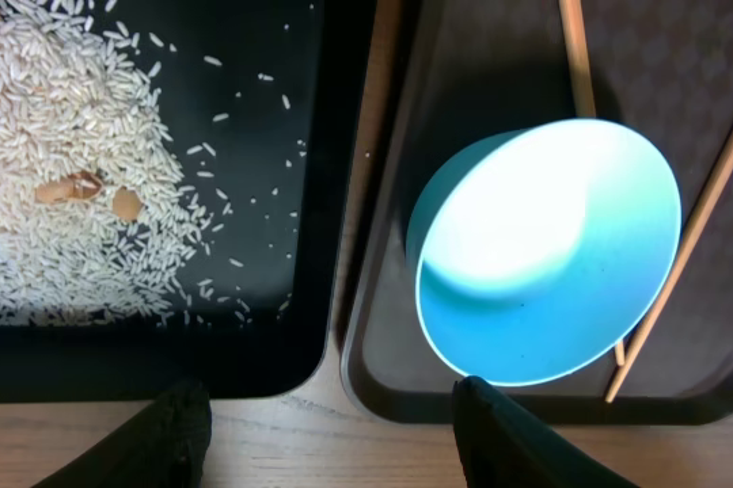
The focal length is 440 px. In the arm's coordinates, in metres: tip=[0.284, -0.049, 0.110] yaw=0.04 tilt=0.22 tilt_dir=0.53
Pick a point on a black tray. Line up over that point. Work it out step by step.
Black tray: at (672, 49)
Going straight down, the gripper lands at: (275, 230)
Offset right in the image ≈ 0.191 m
Offset up in the image ≈ 0.082 m
Image right, in the arm's axes = (cos(yaw), sin(yaw)) = (cos(0.04), sin(0.04)) = (0.999, 0.040)
Image up, in the arm's axes = (-sin(yaw), cos(yaw)) = (-0.040, 0.999)
Move = offset right · image right + offset up · image up = 0.191 · (0.999, 0.040) + 0.082 · (-0.040, 0.999) = (0.188, 0.090) m
Goal = tip + move = (0.284, -0.049) + (0.188, 0.090) = (0.472, 0.041) m
Distance to move = √(0.188² + 0.090²) = 0.208 m
Lined up before moving (within 0.02 m)? 0.208 ≥ 0.02, so no
